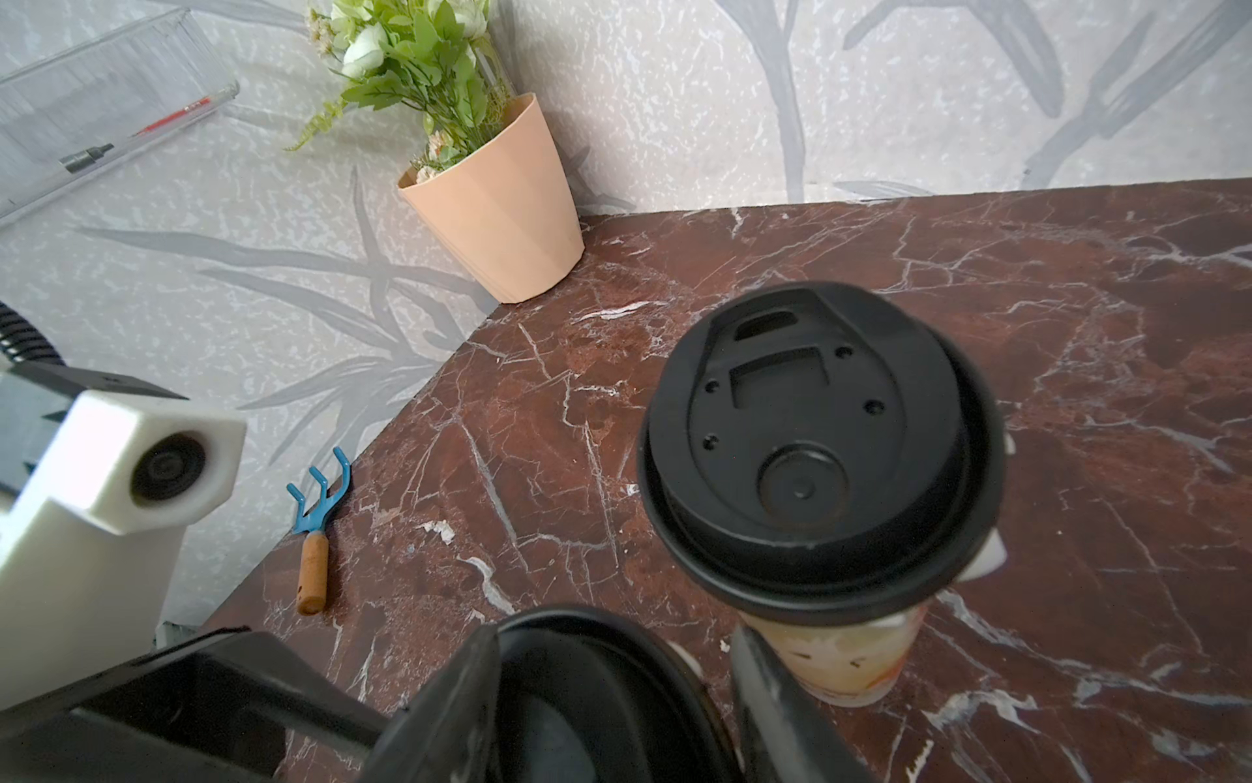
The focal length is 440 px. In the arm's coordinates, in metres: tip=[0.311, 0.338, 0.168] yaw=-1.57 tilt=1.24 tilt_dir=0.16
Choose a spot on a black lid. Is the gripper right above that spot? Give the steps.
Black lid: at (823, 433)
Spot straight below the gripper: (614, 645)
Gap right in the image ≈ 0.054 m
Gap up in the image ≈ 0.036 m
Image right, in the arm's axes = (cos(yaw), sin(yaw)) = (cos(-1.57), sin(-1.57)) = (0.001, -1.000)
Image up, in the arm's axes = (-sin(yaw), cos(yaw)) = (1.000, 0.001)
Move = gap right × image right + gap up × image up = 0.054 × (0.001, -1.000) + 0.036 × (1.000, 0.001) = (0.036, -0.054) m
Target = tip + move = (0.311, 0.338) + (0.036, -0.054) = (0.347, 0.284) m
Length of the move = √(0.036² + (-0.054)²) = 0.065 m
Lined up (within 0.02 m)? 0.065 ≥ 0.02, so no
